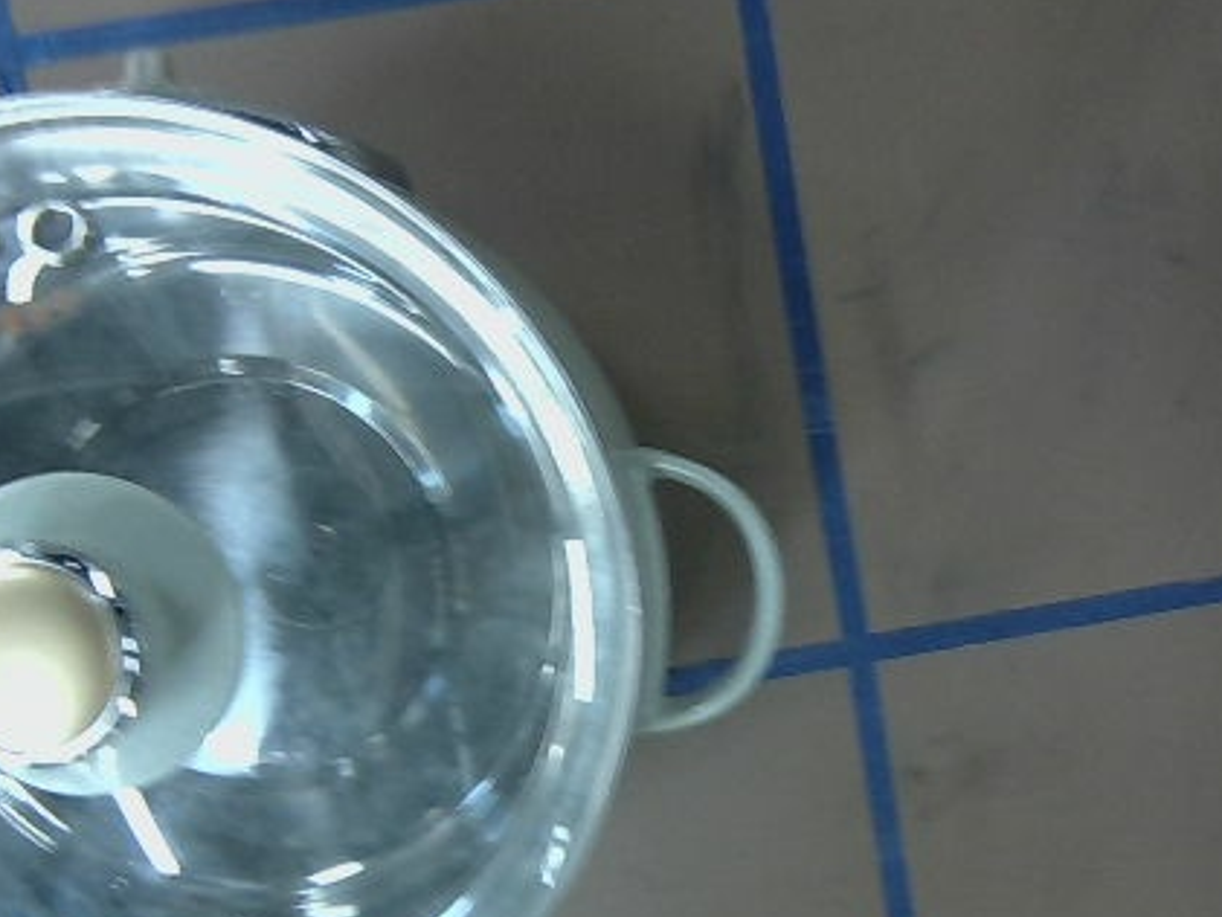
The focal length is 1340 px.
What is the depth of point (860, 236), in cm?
45.7
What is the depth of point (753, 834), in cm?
48.2
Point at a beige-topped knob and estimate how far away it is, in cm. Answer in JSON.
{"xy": [21, 636], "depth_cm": 26.7}
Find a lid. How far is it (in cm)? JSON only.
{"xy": [207, 573], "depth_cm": 31.0}
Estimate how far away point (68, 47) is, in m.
0.434
